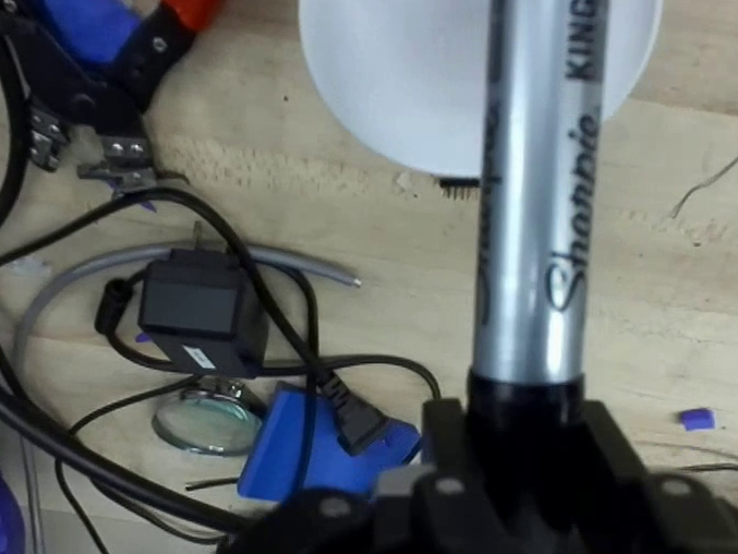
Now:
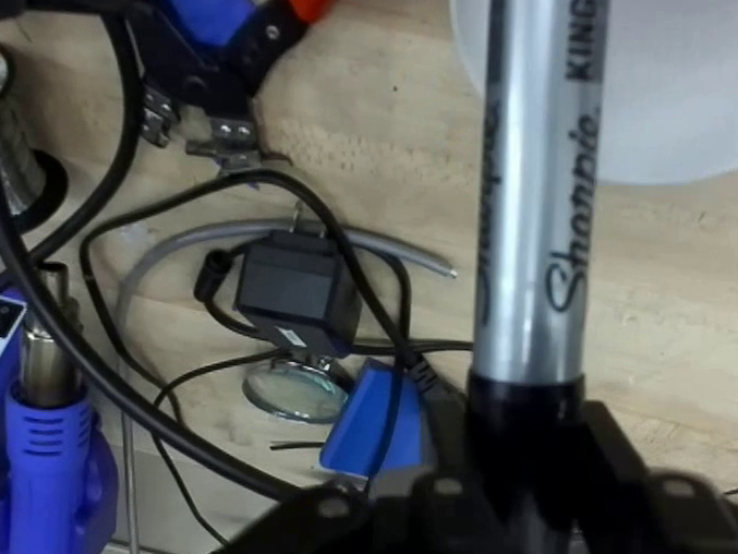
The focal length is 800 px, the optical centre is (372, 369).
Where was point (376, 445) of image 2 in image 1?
[294, 471]
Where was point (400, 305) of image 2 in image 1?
[307, 321]
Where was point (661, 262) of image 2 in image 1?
hidden
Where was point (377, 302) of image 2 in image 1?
[284, 320]
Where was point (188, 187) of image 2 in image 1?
[81, 213]
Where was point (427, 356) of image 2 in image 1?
[339, 372]
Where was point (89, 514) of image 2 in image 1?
out of view
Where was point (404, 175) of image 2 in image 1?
[302, 186]
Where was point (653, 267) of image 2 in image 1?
hidden
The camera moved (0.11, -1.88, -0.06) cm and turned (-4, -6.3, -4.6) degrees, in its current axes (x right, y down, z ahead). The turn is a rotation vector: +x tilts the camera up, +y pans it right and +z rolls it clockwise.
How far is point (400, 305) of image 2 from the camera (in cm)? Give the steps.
Match in image 1: (307, 321)
Lens distortion: small
With the camera's turn undone = (307, 321) rotated by (4, 6.3, 4.6) degrees = (401, 263)
Disparity in y = 263 - 305 = -42 px
Pixels from centre = 263 - 369 = -106 px
Depth = (focal length · move down - pixels from centre · move ahead) / disparity = (800 · (-1.88) - (-106) · (-0.06)) / (-42) = (-1504 - 6.36) / (-42) = -1510.36 / (-42) = 36.0 cm
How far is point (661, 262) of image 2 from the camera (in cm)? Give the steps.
Match in image 1: hidden, so can't triangulate
Depth by eye ≈ 31.1 cm
